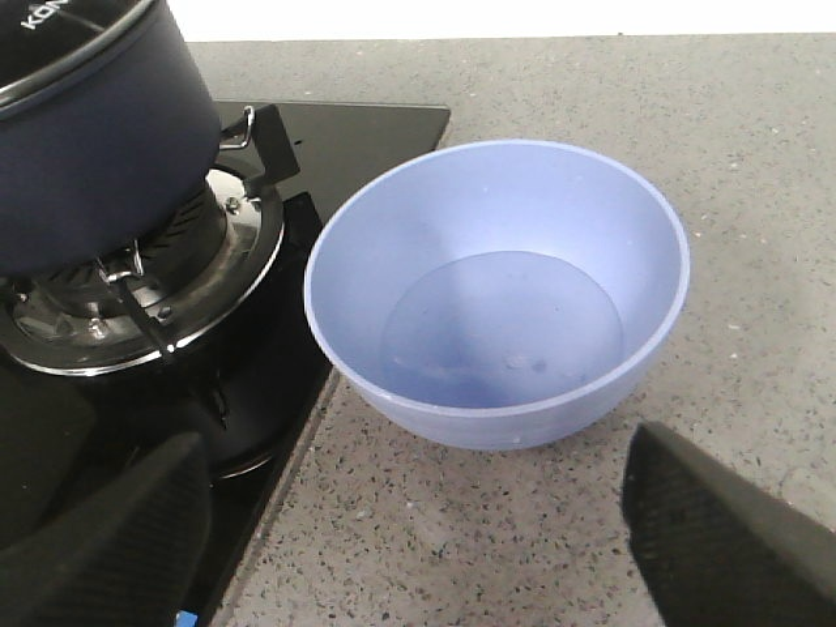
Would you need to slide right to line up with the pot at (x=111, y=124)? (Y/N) N
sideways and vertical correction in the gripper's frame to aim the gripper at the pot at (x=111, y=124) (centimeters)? 12.9 to the left, 4.5 up
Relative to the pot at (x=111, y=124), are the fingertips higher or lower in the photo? lower
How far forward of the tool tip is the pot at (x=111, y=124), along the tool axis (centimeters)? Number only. 18.3
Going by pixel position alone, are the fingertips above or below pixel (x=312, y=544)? above
